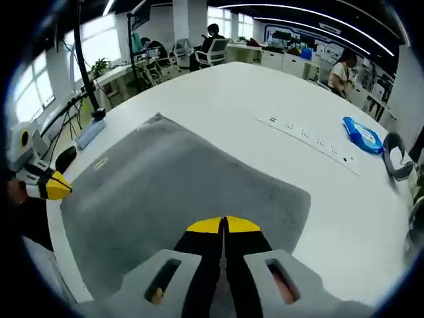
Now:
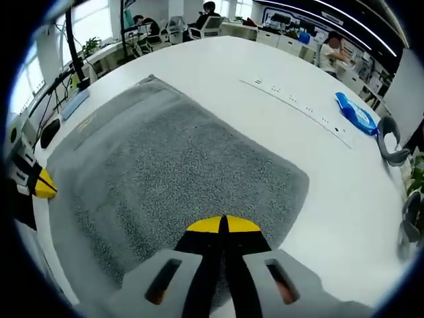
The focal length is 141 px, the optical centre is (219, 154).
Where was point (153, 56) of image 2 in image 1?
[161, 89]
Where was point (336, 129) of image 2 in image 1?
[345, 159]
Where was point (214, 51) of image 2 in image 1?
[223, 82]
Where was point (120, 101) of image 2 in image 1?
[135, 140]
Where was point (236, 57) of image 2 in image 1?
[246, 88]
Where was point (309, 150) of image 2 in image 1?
[320, 189]
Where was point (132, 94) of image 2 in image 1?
[147, 133]
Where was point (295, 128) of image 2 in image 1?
[307, 167]
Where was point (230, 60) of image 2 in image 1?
[240, 93]
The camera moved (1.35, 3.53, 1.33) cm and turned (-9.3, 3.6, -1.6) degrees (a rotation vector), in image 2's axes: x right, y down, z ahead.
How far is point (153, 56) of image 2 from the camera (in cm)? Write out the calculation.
In image 1: (161, 89)
Lens distortion: too large to triangulate
Estimated depth ≈ 38.5 cm
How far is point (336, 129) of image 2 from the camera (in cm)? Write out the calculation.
In image 1: (345, 159)
Lens distortion: too large to triangulate
Estimated depth ≈ 21.7 cm
